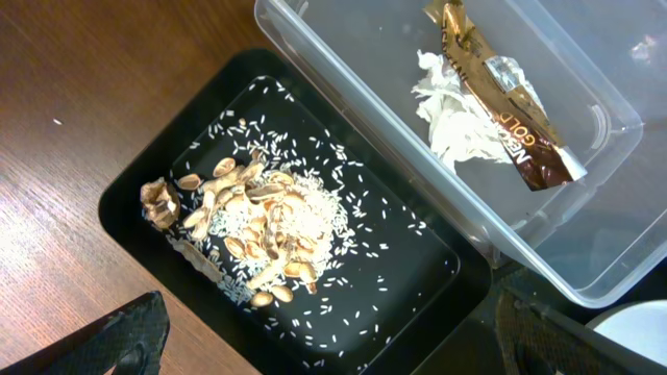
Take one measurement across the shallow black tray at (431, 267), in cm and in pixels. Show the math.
Real size ≈ 19.6 cm
Opposite edges: (212, 328), (380, 155)
Apparent size = √((380 − 212)² + (328 − 155)²) = 241 px
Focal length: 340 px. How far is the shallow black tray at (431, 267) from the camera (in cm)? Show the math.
Depth = focal length × real size / apparent size = 340 × 19.6 / 241 = 27.7 cm
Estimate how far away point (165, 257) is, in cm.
28.3
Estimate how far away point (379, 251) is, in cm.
30.0
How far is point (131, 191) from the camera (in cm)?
27.0
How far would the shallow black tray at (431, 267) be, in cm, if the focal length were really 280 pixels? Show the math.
Depth = focal length × real size / apparent size = 280 × 19.6 / 241 = 22.8 cm
